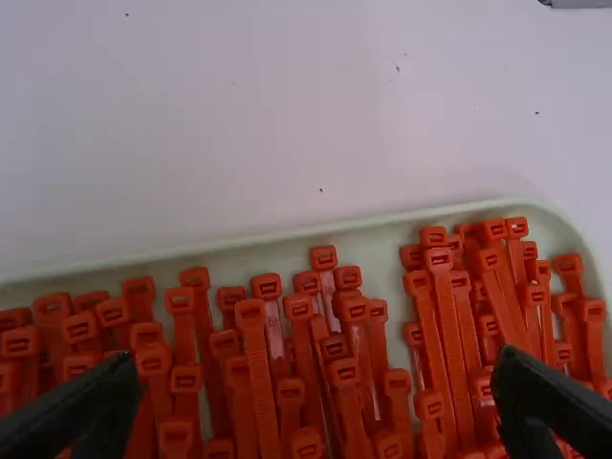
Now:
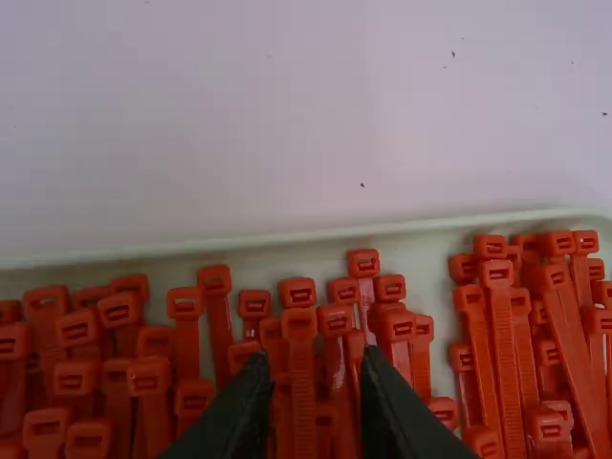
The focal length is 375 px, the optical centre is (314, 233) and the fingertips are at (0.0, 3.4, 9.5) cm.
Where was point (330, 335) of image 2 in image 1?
[295, 320]
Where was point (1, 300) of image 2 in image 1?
[13, 308]
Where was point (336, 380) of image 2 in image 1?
[303, 358]
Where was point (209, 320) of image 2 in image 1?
[194, 314]
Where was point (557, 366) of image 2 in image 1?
[497, 336]
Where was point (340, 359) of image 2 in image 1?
[307, 340]
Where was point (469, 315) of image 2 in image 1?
[416, 296]
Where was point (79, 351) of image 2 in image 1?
[82, 346]
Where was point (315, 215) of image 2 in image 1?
[281, 219]
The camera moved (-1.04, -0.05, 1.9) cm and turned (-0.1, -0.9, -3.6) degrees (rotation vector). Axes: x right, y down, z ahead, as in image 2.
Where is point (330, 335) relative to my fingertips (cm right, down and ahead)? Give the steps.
In image 1: (295, 320)
Lens distortion: small
Without the rotation = (295, 320) rotated by (0.1, 0.9, 3.6) degrees = (296, 318)
Disparity in x = 296 - 330 = -34 px
Pixels from centre = 296 - 314 = -18 px
Depth = (focal length · move right - pixels from centre · move ahead) / disparity = (375 · (-1.04) - (-18) · 1.9) / (-34) = (-390 - (-34.2)) / (-34) = -355.8 / (-34) = 10.5 cm
Right of the camera = (x - centre x) · depth / focal length = (330 - 314) · 10.5 / 375 = 0.4 cm
Down from the camera = (y - centre y) · depth / focal length = (335 - 233) · 10.5 / 375 = 2.9 cm
From the fingertips = (right, down, depth) - fingertips = (0.4, 2.9, 10.5) - (0.0, 3.4, 9.5) = (0.4, -0.5, 1.0) cm
Between the fingers? maybe
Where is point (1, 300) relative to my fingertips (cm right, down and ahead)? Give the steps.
In image 1: (13, 308)
Lens distortion: small
Without the rotation = (13, 308) rotated by (0.1, 0.9, 3.6) degrees = (19, 288)
Disparity in x = 19 - 1 = 18 px
Pixels from centre = 19 - 314 = -295 px
Depth = (focal length · move right - pixels from centre · move ahead) / disparity = (375 · (-1.04) - (-295) · 1.9) / 18 = (-390 - (-560.5)) / 18 = 170.5 / 18 = 9.5 cm
Right of the camera = (x - centre x) · depth / focal length = (1 - 314) · 9.5 / 375 = -7.9 cm
Down from the camera = (y - centre y) · depth / focal length = (300 - 233) · 9.5 / 375 = 1.7 cm
From the fingertips = (right, down, depth) - fingertips = (-7.9, 1.7, 9.5) - (0.0, 3.4, 9.5) = (-7.9, -1.7, 0.0) cm
Between the fingers? no
